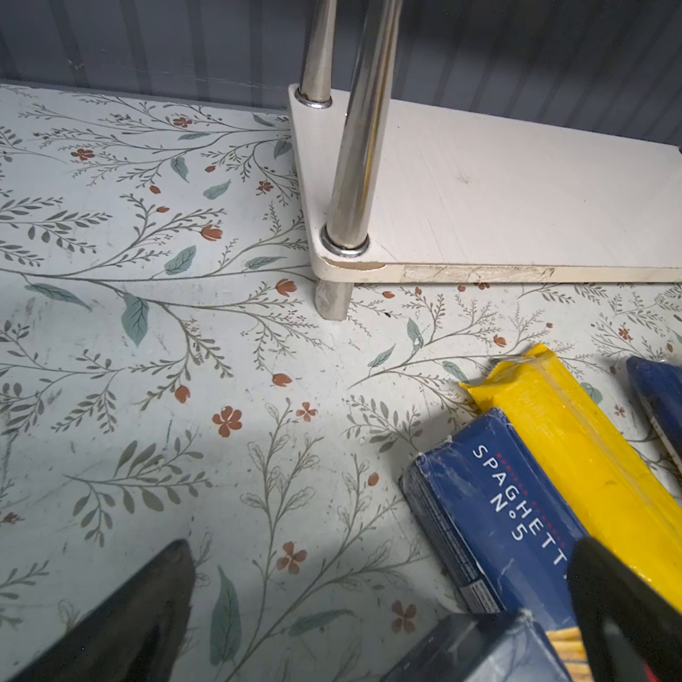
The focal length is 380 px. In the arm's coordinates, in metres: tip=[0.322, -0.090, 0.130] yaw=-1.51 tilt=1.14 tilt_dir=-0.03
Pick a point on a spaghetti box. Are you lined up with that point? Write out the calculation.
Spaghetti box: pixel (503, 529)
Spot straight below the gripper: (327, 611)
Offset right in the image ≈ 0.080 m
Offset up in the image ≈ 0.028 m
Image right, in the arm's axes = (cos(yaw), sin(yaw)) = (cos(-1.51), sin(-1.51)) = (0.061, -0.998)
Image up, in the arm's axes = (-sin(yaw), cos(yaw)) = (0.998, 0.061)
Move = offset right × image right + offset up × image up = 0.080 × (0.061, -0.998) + 0.028 × (0.998, 0.061) = (0.033, -0.078) m
Target = tip + move = (0.322, -0.090) + (0.033, -0.078) = (0.355, -0.168) m
Distance to move = √(0.033² + (-0.078)²) = 0.085 m
Lined up (within 0.02 m)? 0.085 ≥ 0.02, so no
